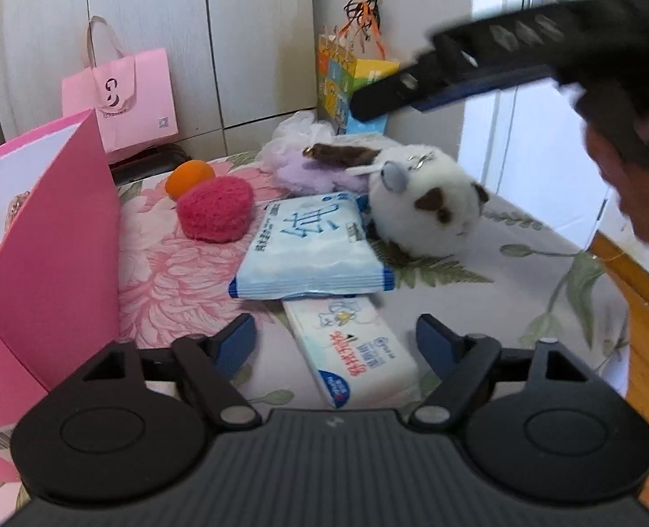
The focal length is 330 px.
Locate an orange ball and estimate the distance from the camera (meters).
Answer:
(190, 178), 0.276 meters

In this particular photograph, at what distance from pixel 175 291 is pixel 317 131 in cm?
19.8

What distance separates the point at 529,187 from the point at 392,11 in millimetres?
562

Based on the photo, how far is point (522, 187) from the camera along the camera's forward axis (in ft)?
2.357

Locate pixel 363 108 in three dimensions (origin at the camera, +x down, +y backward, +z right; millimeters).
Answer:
(-64, -125, 16)

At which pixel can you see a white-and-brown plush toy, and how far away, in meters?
(427,203), 0.190 meters

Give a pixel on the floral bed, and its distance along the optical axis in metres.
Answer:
(484, 319), 0.179 metres

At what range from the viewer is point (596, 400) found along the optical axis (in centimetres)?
5.1

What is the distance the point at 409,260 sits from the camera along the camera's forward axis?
0.224 metres

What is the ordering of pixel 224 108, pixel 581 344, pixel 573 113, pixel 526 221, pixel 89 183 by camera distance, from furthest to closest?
pixel 224 108 → pixel 573 113 → pixel 526 221 → pixel 89 183 → pixel 581 344

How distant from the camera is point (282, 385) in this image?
155 millimetres

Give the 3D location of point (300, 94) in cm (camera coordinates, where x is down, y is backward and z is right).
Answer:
(-56.9, -101.3, -8.3)

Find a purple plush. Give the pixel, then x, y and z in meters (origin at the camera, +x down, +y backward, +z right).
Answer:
(307, 172), at (-0.072, -0.257, -0.014)

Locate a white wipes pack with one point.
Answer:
(356,354)

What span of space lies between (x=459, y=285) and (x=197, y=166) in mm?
243

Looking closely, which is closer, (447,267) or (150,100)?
(447,267)

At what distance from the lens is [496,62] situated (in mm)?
81

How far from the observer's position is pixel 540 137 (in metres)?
0.638

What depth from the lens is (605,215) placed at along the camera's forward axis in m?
1.033

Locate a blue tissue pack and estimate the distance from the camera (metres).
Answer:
(311, 252), 0.178 metres

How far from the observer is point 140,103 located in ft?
2.182

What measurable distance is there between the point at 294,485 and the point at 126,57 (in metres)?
0.951

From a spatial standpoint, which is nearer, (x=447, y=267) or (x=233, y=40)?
(x=447, y=267)
